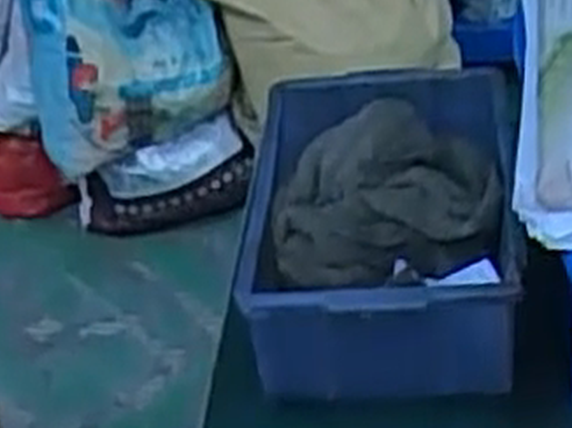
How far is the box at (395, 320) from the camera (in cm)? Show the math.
Endpoints: (383, 71), (381, 400)
Physical size ≈ 12.3 cm
Size in the image = sqrt((383 - 381)^2 + (400 - 71)^2) = 329 px
Focal length ≈ 1190 px
Depth = focal length * physical size / size in the image = 1190 * 12.3 / 329 = 44.5 cm
